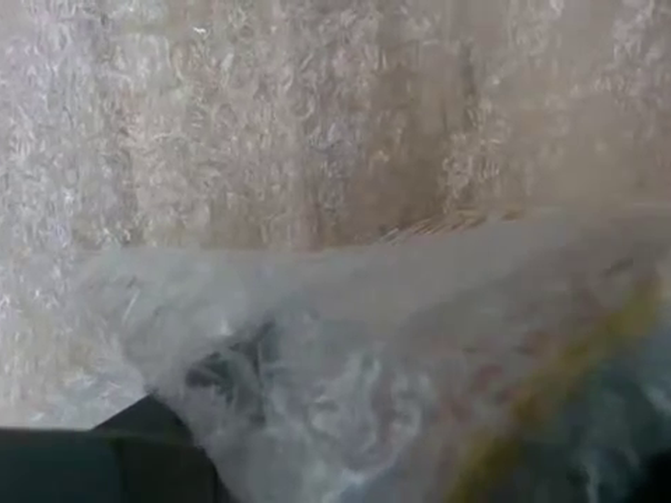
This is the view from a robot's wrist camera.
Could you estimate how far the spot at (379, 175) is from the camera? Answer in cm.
12.4 centimeters
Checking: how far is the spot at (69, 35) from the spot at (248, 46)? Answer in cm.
4.3 centimeters
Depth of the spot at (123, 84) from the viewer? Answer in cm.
10.8 centimeters
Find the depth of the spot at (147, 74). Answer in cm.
10.8 centimeters
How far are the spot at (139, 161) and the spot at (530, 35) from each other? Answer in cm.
11.0 centimeters
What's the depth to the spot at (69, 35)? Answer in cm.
10.4 centimeters
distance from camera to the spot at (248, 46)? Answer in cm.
11.3 centimeters
